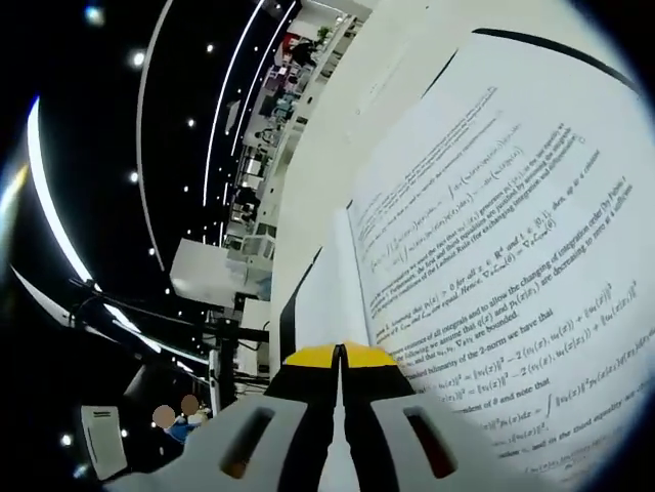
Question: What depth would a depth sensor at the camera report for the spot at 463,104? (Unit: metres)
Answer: 0.09 metres

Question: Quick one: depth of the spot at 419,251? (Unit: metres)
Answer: 0.11 metres

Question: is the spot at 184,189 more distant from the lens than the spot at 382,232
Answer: yes

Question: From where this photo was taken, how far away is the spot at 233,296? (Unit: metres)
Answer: 4.02 metres

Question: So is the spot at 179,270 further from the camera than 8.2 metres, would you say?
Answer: no

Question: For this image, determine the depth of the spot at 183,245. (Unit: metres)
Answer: 3.94 metres

